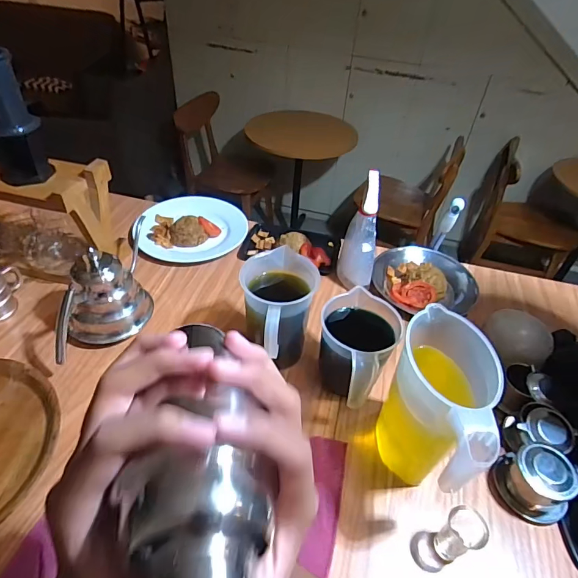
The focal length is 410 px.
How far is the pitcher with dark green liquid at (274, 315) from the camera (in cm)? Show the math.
Endpoints: (306, 257), (278, 368)
Actual size ≈ 18.2 cm
Apparent size = √((306 - 278)² + (368 - 257)²) = 114 px
Depth = focal length × actual size / apparent size = 410 × 18.2 / 114 = 65.5 cm
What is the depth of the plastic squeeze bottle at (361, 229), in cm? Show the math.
Endpoints: (370, 169), (350, 289)
Actual size ≈ 23.5 cm
Apparent size = √((370 - 350)² + (289 - 169)²) = 122 px
Depth = focal length × actual size / apparent size = 410 × 23.5 / 122 = 79.0 cm
